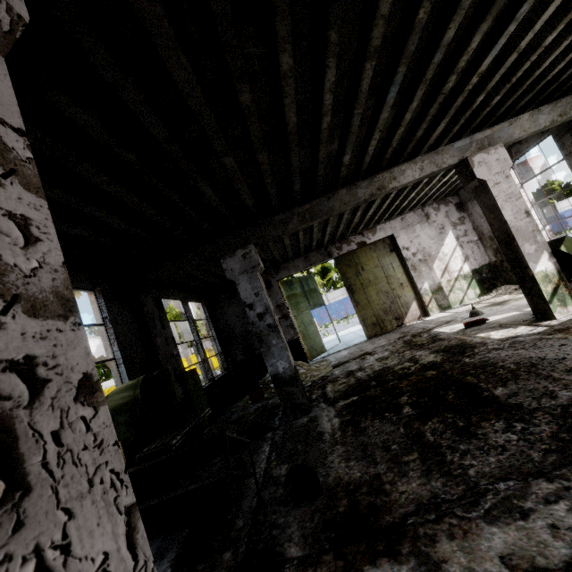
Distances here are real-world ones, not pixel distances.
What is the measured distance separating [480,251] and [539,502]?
40.3 ft

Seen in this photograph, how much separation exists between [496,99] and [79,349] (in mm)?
7692

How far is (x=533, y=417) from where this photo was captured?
10.5ft

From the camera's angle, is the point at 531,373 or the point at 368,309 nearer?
the point at 531,373

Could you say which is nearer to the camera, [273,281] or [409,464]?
[409,464]

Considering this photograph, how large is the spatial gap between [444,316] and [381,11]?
10255 millimetres

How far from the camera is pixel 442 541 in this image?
2.19 metres

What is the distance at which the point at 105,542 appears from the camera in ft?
2.44

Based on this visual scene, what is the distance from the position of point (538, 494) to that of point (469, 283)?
11572 mm

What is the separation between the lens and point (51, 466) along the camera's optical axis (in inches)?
27.1

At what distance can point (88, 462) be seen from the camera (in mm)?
786

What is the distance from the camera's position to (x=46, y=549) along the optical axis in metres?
0.61

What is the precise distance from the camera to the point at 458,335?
7.58 meters

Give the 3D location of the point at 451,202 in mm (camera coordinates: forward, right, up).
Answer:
(12523, 7260, 3659)

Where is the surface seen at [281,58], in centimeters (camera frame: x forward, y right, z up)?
(294, -5, 233)

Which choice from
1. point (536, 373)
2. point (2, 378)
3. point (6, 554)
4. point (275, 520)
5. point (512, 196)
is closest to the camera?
point (6, 554)

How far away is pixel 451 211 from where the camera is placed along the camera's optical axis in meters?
12.5

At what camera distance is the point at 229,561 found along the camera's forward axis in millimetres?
2836

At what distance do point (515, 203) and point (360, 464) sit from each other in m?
6.29

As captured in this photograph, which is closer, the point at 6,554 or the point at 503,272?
the point at 6,554

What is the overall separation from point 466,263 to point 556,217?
30034mm

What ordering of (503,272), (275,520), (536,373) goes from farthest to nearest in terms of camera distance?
1. (503,272)
2. (536,373)
3. (275,520)

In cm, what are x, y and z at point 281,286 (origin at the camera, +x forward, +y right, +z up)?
(1308, -22, -2)
